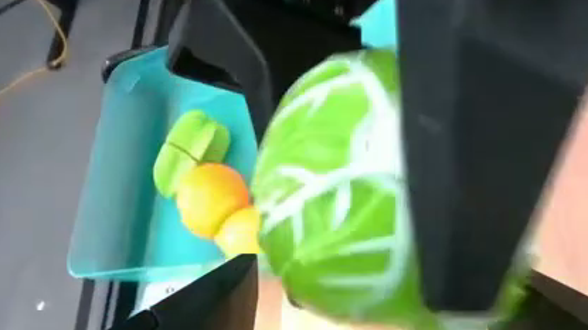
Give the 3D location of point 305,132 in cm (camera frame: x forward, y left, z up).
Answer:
(7.2, -0.2, 0.5)

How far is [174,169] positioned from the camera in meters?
0.370

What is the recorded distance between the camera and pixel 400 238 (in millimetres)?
61

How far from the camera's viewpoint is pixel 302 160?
0.232 ft

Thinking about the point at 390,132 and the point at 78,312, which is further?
the point at 78,312

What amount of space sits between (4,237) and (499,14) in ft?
8.529

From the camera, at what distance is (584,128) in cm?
25.2

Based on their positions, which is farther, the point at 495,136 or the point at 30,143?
the point at 30,143

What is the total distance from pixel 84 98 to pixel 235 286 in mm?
2463

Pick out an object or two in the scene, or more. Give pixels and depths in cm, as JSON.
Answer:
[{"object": "tupperware", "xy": [116, 170], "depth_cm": 39.2}]

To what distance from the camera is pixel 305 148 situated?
0.071m

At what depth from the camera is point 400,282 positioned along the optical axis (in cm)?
6.4

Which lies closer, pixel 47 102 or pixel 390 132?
pixel 390 132

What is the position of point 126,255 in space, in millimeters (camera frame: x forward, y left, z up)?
(376, 134, -73)

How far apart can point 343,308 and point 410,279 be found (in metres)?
0.013

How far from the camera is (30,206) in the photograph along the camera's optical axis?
221.1 centimetres

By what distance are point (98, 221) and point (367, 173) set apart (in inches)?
13.57

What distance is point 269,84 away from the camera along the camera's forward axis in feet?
0.384
